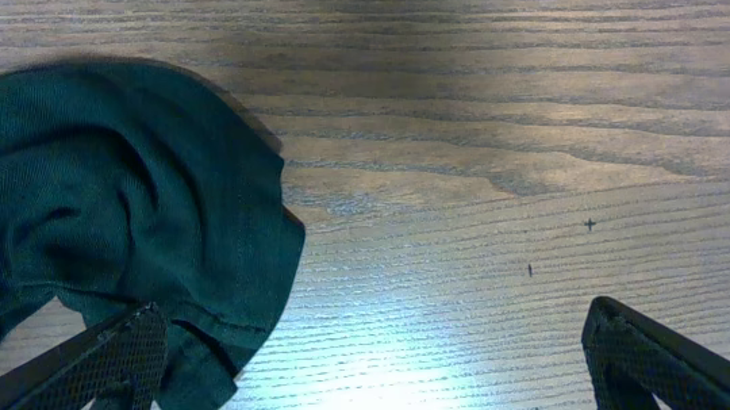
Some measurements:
Operator: How big is the sideways gap from the hand to the garment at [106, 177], and which way? Measure in meters.
Robot: 0.103 to the left
Operator: Would a 0.14 m advance of the TCP along its approach vector fall short of the garment? (yes/no)
Robot: No.
